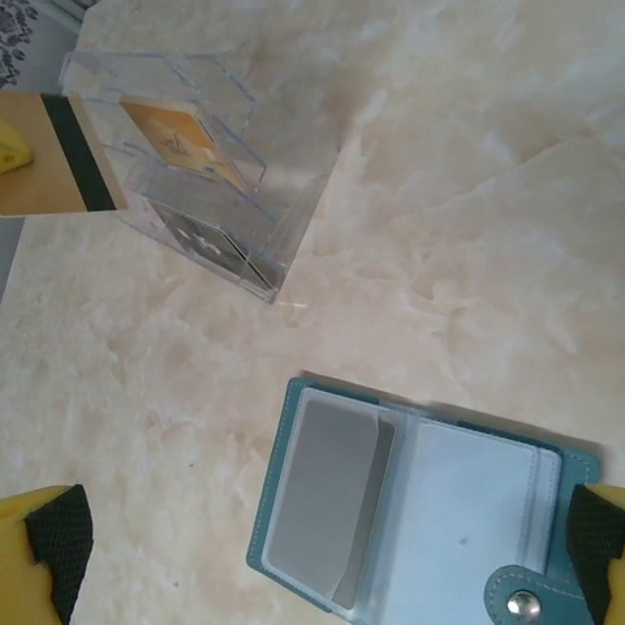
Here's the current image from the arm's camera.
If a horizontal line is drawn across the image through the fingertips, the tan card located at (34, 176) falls above it.
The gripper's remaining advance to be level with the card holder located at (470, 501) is 0.086 m.
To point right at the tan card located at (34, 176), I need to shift 0.123 m to the left and 0.033 m up.
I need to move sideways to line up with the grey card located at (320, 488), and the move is 0.003 m to the left.
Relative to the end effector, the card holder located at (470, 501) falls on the right.
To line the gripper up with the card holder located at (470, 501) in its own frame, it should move 0.058 m to the right and 0.085 m down.
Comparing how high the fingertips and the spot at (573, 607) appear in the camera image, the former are higher.
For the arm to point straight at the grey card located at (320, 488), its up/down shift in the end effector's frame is 0.114 m down.
